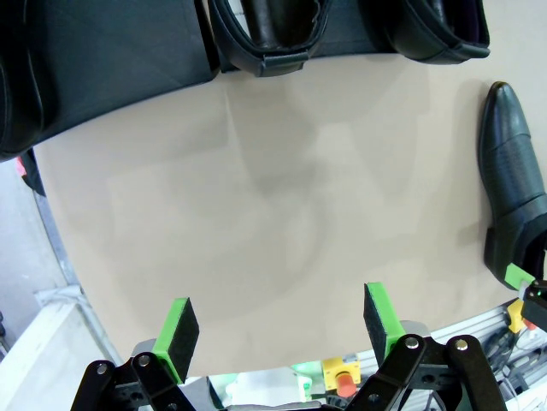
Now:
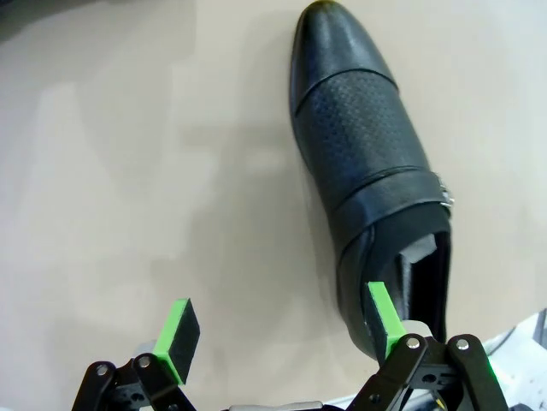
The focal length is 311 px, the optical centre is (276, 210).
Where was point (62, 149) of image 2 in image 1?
[341, 173]
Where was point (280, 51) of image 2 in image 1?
[471, 109]
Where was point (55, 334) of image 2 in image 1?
[312, 301]
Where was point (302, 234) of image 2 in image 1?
[473, 218]
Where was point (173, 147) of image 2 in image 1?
[417, 171]
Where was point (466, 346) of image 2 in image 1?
on the gripper
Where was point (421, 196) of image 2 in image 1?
[543, 210]
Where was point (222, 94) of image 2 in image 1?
[443, 138]
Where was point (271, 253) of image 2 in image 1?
[458, 230]
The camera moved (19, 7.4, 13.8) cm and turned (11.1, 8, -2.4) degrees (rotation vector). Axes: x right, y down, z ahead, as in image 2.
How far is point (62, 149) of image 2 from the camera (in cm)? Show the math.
Same point in image 1: (341, 173)
Lens distortion: too large to triangulate
Depth by eye ≈ 19.8 cm
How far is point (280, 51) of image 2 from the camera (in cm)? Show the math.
Same point in image 1: (471, 109)
Lens distortion: too large to triangulate
Depth by eye ≈ 21.9 cm
